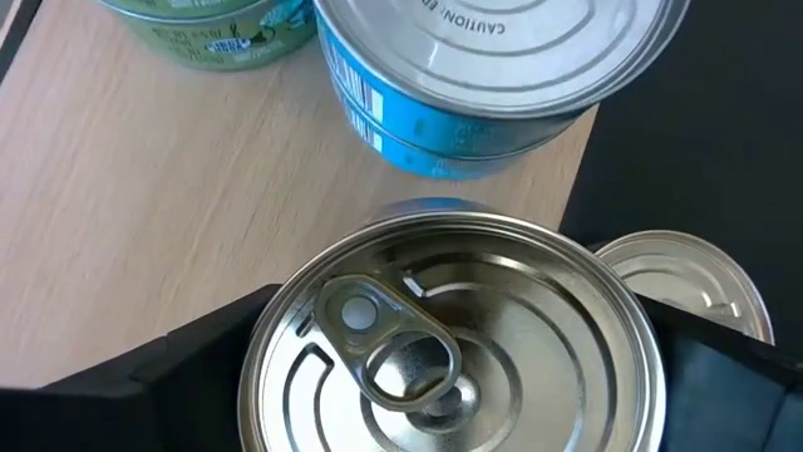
lens-to-silver lid seen at (x=673, y=268) distance	14.9 cm
the tin seen at (x=453, y=338) range from camera	7.8 cm
fingertip-to-silver lid seen at (x=673, y=268) lateral offset	right by 8.9 cm
